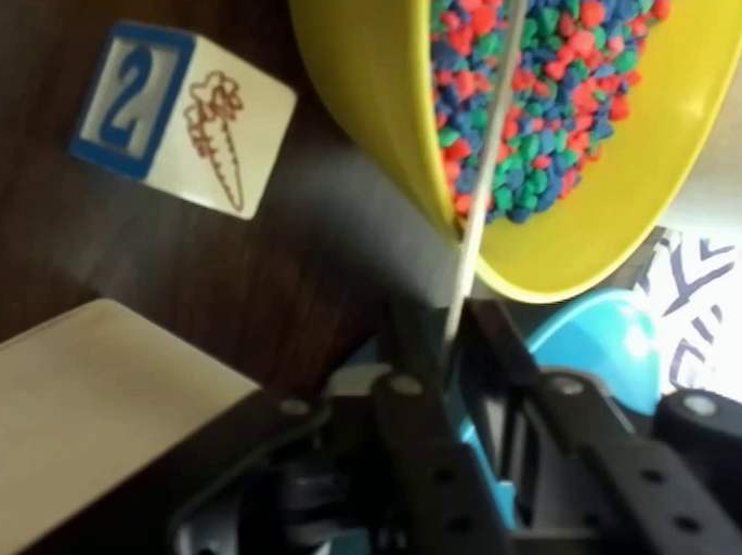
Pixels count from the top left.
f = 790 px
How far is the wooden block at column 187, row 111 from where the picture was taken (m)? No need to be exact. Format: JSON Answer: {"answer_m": 0.15}
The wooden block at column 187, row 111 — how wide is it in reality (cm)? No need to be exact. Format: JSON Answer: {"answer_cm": 4}
